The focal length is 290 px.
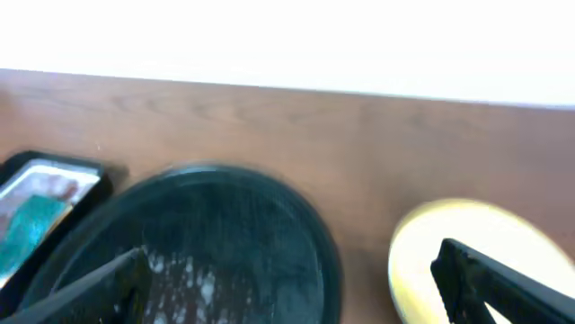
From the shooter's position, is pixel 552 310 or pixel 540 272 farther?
pixel 540 272

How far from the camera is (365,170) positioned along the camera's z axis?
451mm

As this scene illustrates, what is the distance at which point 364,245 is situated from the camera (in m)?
0.367

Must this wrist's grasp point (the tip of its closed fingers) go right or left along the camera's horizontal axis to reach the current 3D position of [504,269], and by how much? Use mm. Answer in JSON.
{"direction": "right", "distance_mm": 54}

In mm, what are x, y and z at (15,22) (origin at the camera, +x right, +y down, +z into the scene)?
(-614, -316, 661)

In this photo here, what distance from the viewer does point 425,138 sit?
0.489m

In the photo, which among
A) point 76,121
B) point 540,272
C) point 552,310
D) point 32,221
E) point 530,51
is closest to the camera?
point 552,310

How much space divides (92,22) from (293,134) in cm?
50.1

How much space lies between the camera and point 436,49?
50.0 centimetres

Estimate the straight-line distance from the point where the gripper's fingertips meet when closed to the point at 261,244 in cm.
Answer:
28.9

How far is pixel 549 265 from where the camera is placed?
0.321 meters

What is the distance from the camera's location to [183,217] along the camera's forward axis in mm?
409

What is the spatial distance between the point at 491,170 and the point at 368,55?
0.278m

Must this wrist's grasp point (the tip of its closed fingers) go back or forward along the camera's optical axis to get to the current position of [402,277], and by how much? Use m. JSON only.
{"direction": "forward", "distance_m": 0.232}

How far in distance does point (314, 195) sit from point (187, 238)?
18.5 centimetres

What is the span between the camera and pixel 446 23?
0.468 metres

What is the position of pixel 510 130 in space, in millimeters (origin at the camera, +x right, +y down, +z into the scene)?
(382, -52, 488)

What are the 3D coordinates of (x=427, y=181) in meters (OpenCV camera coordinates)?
(0.210, 0.030, 0.428)

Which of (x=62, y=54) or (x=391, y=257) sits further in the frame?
(x=62, y=54)

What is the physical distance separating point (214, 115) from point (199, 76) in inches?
5.40

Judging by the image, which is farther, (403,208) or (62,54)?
(62,54)

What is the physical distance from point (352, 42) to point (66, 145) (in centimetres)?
56.3

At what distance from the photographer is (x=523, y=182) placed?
1.361 ft

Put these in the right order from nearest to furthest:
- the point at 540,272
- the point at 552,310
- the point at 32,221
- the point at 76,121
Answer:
1. the point at 552,310
2. the point at 540,272
3. the point at 32,221
4. the point at 76,121

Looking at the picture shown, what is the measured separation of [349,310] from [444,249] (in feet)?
0.861

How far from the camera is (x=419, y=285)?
32.5 cm

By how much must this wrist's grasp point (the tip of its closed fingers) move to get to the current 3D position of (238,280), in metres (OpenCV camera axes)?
(-0.055, 0.106, 0.249)
